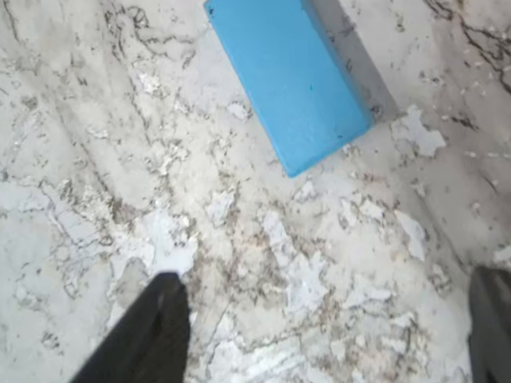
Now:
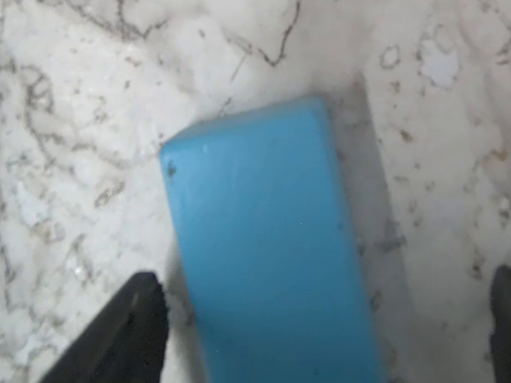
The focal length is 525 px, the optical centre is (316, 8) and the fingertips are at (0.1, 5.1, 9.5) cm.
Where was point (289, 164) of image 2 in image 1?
out of view
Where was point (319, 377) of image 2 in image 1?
[312, 90]
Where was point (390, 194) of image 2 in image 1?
[340, 2]
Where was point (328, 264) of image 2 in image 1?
[307, 38]
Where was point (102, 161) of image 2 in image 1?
[180, 43]
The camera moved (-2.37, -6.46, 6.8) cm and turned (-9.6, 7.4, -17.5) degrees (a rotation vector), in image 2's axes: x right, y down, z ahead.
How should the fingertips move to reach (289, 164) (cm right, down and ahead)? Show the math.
In image 1: out of view, so can't triangulate
Depth ~ 8.7 cm
Right of the camera ~ -0.4 cm
Down from the camera ~ 2.4 cm
Offset = (right, down, depth) - fingertips = (-0.4, 2.4, 8.7) - (0.1, 5.1, 9.5) = (-0.5, -2.7, -0.8) cm
Between the fingers? no
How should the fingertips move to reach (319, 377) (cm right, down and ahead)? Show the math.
In image 1: (312, 90)
Lens distortion: small
Corrected for the turn = (312, 90) rotated by (9.6, -7.4, 17.5) degrees = (234, -12)
Parallax in y = -12 - 377 = -389 px
Pixels from centre = -12 - 8 = -20 px
Depth = (focal length * move down - pixels from centre * move ahead) / parallax = (525 * (-6.46) - (-20) * 6.8) / (-389) = (-3391.5 - (-136)) / (-389) = -3255.5 / (-389) = 8.4 cm
Right of the camera ~ 0.1 cm
Down from the camera ~ 5.5 cm
Offset = (right, down, depth) - fingertips = (0.1, 5.5, 8.4) - (0.1, 5.1, 9.5) = (0.0, 0.4, -1.1) cm
Between the fingers? yes
